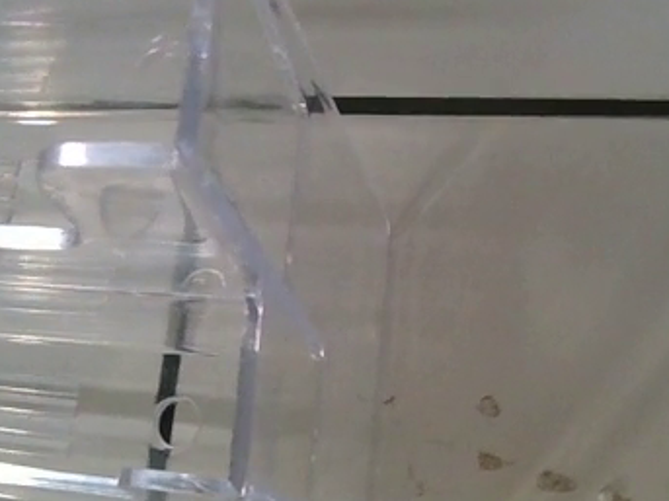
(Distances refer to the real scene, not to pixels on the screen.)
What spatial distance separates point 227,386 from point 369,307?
0.105 ft

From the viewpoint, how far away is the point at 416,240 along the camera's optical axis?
0.150 meters

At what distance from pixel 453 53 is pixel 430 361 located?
0.206 feet

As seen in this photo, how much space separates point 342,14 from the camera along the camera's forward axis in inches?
6.52

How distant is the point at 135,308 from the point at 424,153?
0.067 metres

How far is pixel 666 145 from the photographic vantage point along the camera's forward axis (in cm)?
14.5

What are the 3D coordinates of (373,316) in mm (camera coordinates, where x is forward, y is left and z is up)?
(148, -7, -13)

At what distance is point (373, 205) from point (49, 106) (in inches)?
3.12

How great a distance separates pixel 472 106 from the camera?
155 millimetres

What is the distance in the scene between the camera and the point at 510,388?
0.460ft

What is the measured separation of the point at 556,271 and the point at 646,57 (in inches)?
1.81

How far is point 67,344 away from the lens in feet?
0.521

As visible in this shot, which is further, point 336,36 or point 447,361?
point 336,36

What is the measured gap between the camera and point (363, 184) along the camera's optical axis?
0.155 metres

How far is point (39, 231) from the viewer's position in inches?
6.46

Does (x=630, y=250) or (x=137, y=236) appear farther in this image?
(x=137, y=236)

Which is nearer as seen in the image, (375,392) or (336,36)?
(375,392)

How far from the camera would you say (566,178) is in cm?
14.8

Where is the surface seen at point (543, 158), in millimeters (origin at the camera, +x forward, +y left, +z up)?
(149, -40, 18)

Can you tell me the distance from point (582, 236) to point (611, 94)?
0.029 m

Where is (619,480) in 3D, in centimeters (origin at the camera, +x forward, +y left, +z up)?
(13.3, -4.9, -4.0)
